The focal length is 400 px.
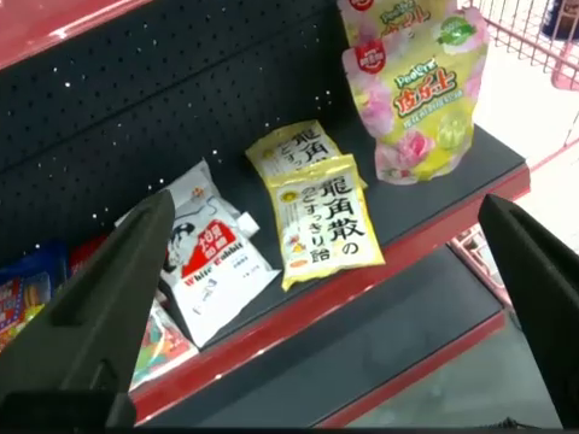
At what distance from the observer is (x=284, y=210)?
0.551 m

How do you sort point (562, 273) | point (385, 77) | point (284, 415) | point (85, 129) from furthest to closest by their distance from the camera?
1. point (284, 415)
2. point (85, 129)
3. point (385, 77)
4. point (562, 273)

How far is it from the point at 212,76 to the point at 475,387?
2.639 ft

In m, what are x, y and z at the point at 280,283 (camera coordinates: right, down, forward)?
(-0.011, 0.086, 0.505)

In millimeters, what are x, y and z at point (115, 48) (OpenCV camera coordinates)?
(-217, -209, 498)

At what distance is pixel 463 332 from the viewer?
0.799 m

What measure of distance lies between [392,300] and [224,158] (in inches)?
18.96

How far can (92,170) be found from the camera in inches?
22.98

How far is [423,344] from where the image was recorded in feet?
2.631

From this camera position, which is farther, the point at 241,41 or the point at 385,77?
the point at 241,41

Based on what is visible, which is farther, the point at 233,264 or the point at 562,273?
the point at 233,264

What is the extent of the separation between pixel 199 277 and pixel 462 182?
0.378 meters

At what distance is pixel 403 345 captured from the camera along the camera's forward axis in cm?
80.9

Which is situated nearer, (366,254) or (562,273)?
(562,273)

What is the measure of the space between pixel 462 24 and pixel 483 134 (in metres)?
0.185

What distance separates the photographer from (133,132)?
0.573m

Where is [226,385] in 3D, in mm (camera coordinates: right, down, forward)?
(-135, 360, 837)

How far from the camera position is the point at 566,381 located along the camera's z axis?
8.4 centimetres

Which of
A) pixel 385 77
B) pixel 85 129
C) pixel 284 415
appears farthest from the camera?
pixel 284 415

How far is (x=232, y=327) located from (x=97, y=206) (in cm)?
30.7

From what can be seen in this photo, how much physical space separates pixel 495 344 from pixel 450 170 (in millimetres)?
527

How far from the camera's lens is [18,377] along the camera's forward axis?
67 mm

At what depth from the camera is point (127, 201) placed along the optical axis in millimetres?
640
